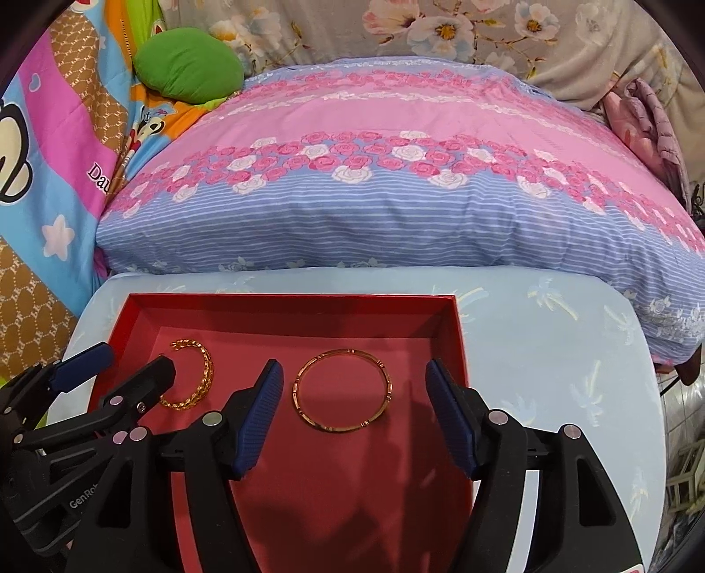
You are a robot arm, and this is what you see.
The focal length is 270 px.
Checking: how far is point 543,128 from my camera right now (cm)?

35.0 cm

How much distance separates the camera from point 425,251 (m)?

0.240 m

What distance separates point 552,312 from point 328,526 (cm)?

22.4 cm

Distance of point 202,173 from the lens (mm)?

281 mm

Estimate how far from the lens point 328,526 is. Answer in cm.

11.6 cm

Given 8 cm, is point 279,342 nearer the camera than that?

nope

